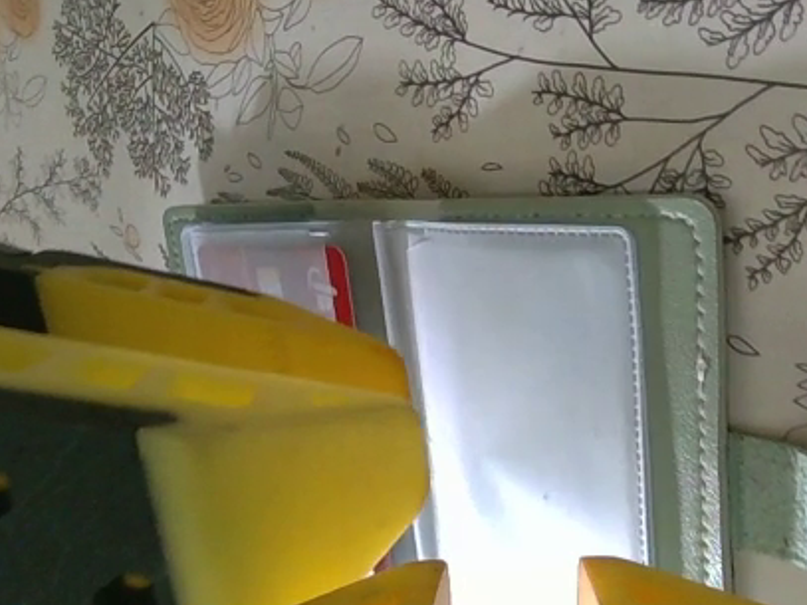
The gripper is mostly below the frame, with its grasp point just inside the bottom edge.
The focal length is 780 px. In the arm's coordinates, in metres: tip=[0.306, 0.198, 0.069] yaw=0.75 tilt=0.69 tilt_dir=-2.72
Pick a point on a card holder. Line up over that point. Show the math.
Card holder: at (520, 401)
Where the gripper would land: (689, 455)
Error right in the image ≈ -0.036 m
Error up in the image ≈ 0.002 m
Image right, in the arm's axes = (cos(yaw), sin(yaw)) = (cos(0.75), sin(0.75)) = (0.732, 0.682)
Image up, in the arm's axes = (-sin(yaw), cos(yaw)) = (-0.682, 0.732)
Move = error right × image right + error up × image up = -0.036 × (0.732, 0.682) + 0.002 × (-0.682, 0.732) = (-0.028, -0.023) m
Goal = tip + move = (0.306, 0.198) + (-0.028, -0.023) = (0.278, 0.175) m
Distance to move = √((-0.028)² + (-0.023)²) = 0.036 m
Lined up before moving (within 0.02 m)? 0.036 ≥ 0.02, so no
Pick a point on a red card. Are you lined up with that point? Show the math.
Red card: at (332, 278)
Where the gripper would land: (689, 455)
Error right in the image ≈ -0.081 m
Error up in the image ≈ 0.023 m
Image right, in the arm's axes = (cos(yaw), sin(yaw)) = (cos(0.75), sin(0.75)) = (0.732, 0.682)
Image up, in the arm's axes = (-sin(yaw), cos(yaw)) = (-0.682, 0.732)
Move = error right × image right + error up × image up = -0.081 × (0.732, 0.682) + 0.023 × (-0.682, 0.732) = (-0.075, -0.038) m
Goal = tip + move = (0.306, 0.198) + (-0.075, -0.038) = (0.231, 0.160) m
Distance to move = √((-0.075)² + (-0.038)²) = 0.084 m
Lined up (within 0.02 m)? 0.084 ≥ 0.02, so no
